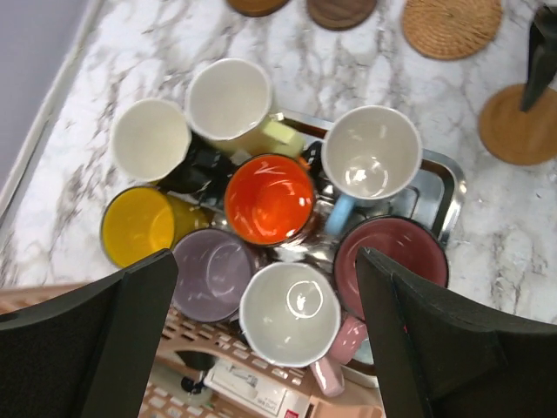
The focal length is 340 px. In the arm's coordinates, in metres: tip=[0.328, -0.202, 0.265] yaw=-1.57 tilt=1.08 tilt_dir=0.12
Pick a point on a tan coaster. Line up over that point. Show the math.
Tan coaster: at (444, 30)
Going straight down, the gripper lands at: (306, 266)
Error right in the picture ≈ 0.153 m
Error up in the picture ≈ 0.269 m
Picture right, in the arm's axes = (cos(yaw), sin(yaw)) = (cos(-1.57), sin(-1.57)) = (0.001, -1.000)
Picture up, in the arm's axes = (-sin(yaw), cos(yaw)) = (1.000, 0.001)
Move = error right × picture right + error up × picture up = 0.153 × (0.001, -1.000) + 0.269 × (1.000, 0.001) = (0.269, -0.153) m
Target = tip + move = (0.328, -0.202) + (0.269, -0.153) = (0.597, -0.355) m
Distance to move = √(0.269² + (-0.153)²) = 0.309 m
Lined up to begin with (within 0.02 m)? 0.309 ≥ 0.02, so no
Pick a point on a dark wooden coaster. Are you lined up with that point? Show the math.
Dark wooden coaster: at (335, 15)
Going straight down, the gripper lands at: (306, 266)
Error right in the picture ≈ 0.030 m
Error up in the picture ≈ 0.307 m
Picture right, in the arm's axes = (cos(yaw), sin(yaw)) = (cos(-1.57), sin(-1.57)) = (0.001, -1.000)
Picture up, in the arm's axes = (-sin(yaw), cos(yaw)) = (1.000, 0.001)
Move = error right × picture right + error up × picture up = 0.030 × (0.001, -1.000) + 0.307 × (1.000, 0.001) = (0.307, -0.030) m
Target = tip + move = (0.328, -0.202) + (0.307, -0.030) = (0.635, -0.232) m
Distance to move = √(0.307² + (-0.030)²) = 0.308 m
Lined up (within 0.02 m)? 0.308 ≥ 0.02, so no
